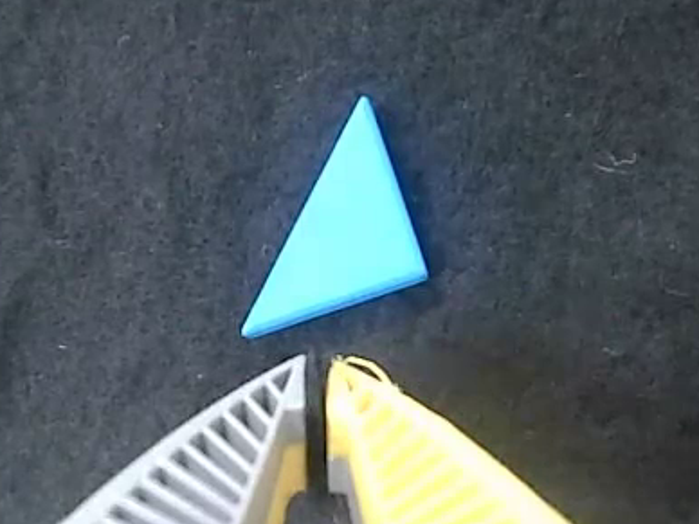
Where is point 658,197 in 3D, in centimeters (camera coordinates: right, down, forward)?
(5.2, -1.1, 13.8)

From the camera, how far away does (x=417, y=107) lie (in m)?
0.148

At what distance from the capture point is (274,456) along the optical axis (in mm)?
109

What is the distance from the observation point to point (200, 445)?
109mm

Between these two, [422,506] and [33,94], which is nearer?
[422,506]

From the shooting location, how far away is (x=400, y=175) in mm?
147

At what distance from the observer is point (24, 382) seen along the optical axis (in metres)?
0.154

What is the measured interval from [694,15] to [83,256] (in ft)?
0.389

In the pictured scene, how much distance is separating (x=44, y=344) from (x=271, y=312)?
4.6 cm

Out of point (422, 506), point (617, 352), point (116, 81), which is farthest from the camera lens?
point (116, 81)

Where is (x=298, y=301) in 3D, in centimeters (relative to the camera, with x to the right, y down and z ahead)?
(-0.9, 0.7, 14.1)

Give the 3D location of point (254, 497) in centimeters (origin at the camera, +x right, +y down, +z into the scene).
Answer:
(-1.1, 2.9, 10.0)

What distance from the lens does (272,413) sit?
0.389 ft

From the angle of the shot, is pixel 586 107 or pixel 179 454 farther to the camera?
pixel 586 107

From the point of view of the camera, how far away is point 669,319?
0.443 ft

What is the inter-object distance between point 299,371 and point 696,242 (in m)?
0.069

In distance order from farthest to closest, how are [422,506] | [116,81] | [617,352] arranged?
1. [116,81]
2. [617,352]
3. [422,506]

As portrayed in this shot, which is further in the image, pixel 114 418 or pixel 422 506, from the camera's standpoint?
pixel 114 418

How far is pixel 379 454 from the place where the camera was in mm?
109

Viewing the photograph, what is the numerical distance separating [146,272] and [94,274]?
0.41 inches

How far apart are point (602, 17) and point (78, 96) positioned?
100mm

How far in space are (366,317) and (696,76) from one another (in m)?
0.070

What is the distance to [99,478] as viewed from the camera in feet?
0.487
